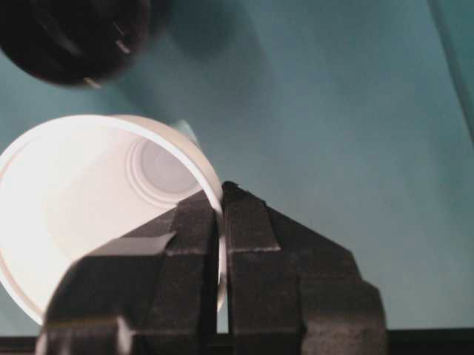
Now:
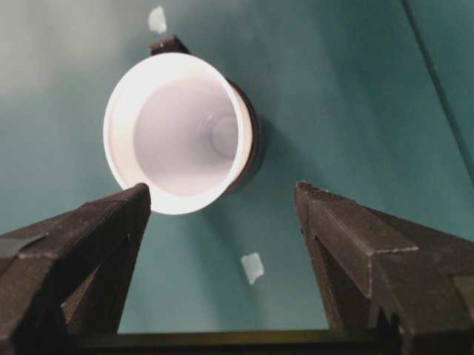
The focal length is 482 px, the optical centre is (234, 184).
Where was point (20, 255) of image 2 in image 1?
on the gripper
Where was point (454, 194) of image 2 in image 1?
[403, 32]
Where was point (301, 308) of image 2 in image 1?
[242, 176]
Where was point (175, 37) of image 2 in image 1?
out of view
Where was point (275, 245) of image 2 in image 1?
[206, 114]
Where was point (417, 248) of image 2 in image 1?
on the gripper
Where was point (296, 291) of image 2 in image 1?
[235, 160]
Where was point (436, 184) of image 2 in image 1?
[383, 22]
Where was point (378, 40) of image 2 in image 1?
out of view
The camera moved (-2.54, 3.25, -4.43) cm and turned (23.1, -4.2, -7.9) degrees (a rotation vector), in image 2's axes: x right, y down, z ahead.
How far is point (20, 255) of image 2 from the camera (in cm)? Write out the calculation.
In image 1: it moves with the camera, so can't triangulate
Depth ~ 8.5 cm
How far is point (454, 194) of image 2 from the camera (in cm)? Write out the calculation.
In image 1: (403, 32)
Lens distortion: small
With the camera's turn undone = (403, 32) rotated by (-23.1, 4.2, 7.9) degrees = (444, 256)
Parallax in y = 256 - 194 = 62 px
Pixels from centre = 256 - 184 = 72 px
Depth = (focal length * move down - pixels from centre * move ahead) / parallax = (482 * 3.25 - 72 * (-4.43)) / 62 = (1566.5 - (-318.96)) / 62 = 1885.46 / 62 = 30.4 cm
